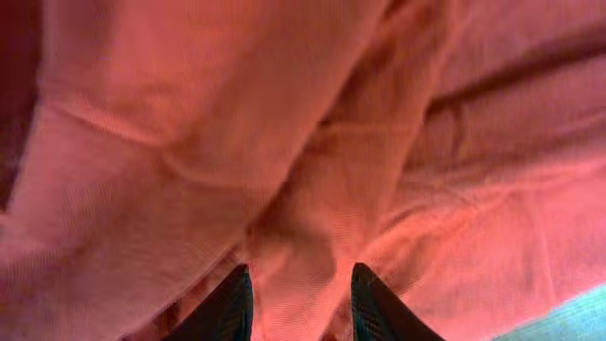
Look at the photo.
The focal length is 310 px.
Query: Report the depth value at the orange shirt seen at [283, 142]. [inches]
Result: 4.3 inches
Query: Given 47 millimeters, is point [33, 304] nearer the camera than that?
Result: no
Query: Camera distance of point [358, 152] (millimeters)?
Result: 112 millimeters
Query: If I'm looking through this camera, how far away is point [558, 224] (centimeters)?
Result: 12.0 centimeters
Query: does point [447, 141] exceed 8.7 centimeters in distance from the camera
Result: yes
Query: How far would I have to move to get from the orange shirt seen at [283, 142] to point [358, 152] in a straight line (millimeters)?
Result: 27 millimeters
